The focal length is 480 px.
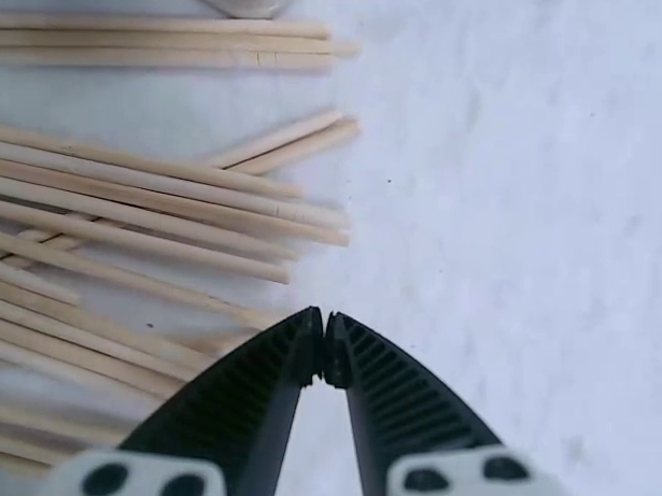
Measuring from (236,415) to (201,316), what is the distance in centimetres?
7.9

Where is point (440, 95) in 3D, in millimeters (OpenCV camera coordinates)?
(39, -54, 170)

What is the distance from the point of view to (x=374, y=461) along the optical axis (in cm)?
8.1

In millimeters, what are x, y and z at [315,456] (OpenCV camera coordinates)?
(-5, 72, 169)

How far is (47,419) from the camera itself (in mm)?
161

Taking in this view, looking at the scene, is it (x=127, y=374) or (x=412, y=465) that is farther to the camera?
(x=127, y=374)

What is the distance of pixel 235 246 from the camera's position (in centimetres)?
16.0

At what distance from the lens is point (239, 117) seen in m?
0.165

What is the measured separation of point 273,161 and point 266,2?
50 mm

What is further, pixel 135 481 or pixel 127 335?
pixel 127 335

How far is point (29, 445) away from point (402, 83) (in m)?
0.172

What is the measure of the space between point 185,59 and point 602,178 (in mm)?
151

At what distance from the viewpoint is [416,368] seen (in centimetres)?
10.7

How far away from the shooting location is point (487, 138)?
172mm

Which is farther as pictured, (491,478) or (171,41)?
(171,41)

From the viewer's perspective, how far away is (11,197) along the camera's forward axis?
0.506 feet

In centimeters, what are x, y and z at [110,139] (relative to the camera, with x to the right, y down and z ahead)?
(-7.2, -3.5, 16.1)

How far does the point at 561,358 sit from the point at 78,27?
197mm

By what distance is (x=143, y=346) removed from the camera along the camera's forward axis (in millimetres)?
161

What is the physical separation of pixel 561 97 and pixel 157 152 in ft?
0.467

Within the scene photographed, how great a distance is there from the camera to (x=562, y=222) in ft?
0.572
